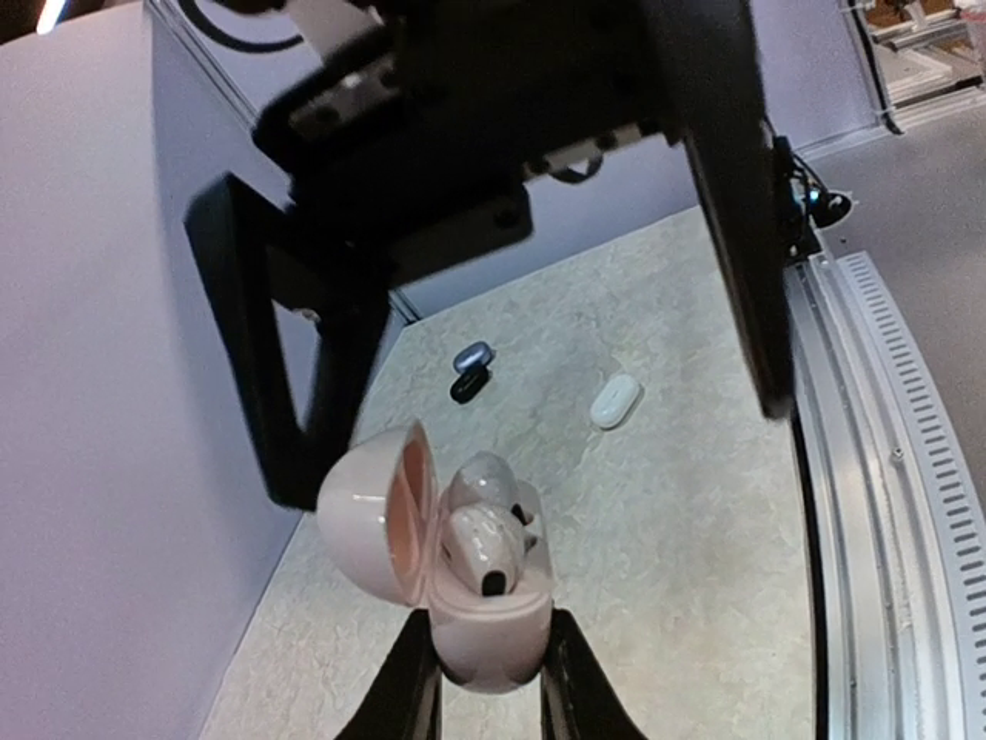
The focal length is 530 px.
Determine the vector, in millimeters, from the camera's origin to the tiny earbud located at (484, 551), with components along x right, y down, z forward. (-1, 29, 79)
